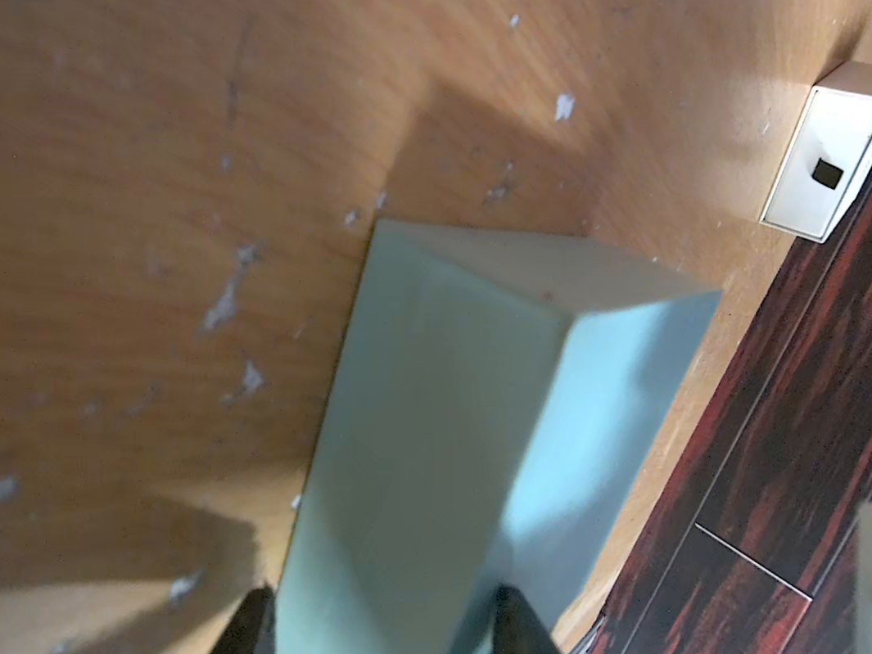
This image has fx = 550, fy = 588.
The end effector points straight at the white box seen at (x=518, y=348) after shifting one inch to the right and two inches up.
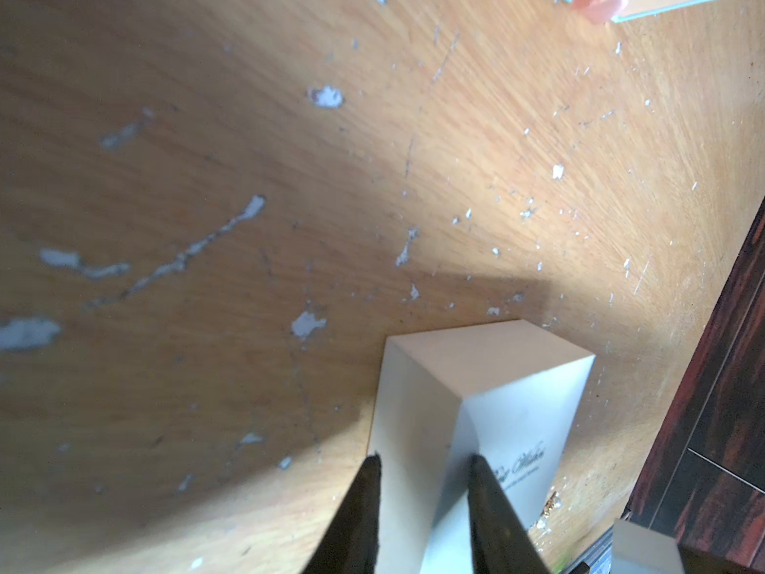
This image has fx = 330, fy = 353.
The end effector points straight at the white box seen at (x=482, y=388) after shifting one inch to the right and one inch up.
